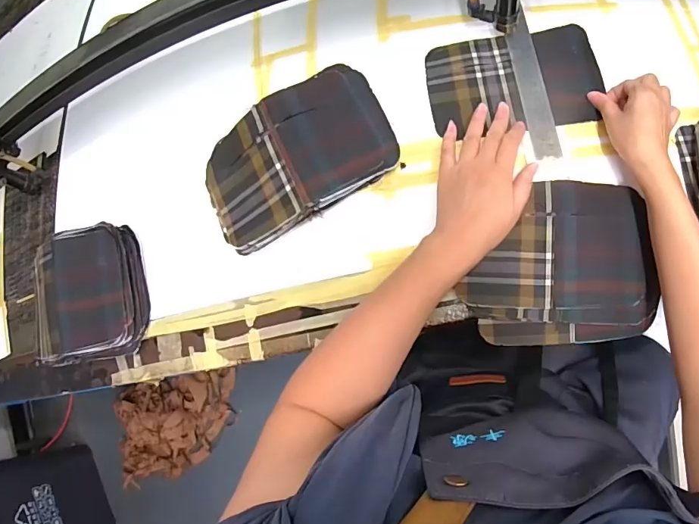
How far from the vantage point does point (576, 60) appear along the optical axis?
0.453 metres

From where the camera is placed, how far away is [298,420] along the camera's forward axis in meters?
0.387

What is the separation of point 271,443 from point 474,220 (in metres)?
0.270

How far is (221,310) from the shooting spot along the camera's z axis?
20.44 inches

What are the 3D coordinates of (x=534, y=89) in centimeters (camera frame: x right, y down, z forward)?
(19.3, -19.7, 46.4)

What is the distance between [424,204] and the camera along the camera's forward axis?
0.474 metres

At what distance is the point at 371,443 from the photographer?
0.924 feet

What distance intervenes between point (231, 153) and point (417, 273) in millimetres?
251

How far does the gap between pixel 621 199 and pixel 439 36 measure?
28.7 cm

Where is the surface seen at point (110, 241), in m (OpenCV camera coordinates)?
(-0.293, -0.028, 0.509)

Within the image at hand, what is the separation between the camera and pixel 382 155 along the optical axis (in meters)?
0.476

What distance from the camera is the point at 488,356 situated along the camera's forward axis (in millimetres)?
556

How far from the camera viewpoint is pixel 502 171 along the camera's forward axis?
0.432 m

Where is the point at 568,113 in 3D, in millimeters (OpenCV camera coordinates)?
(228, -168, 450)

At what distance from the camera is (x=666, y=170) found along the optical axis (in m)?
0.354
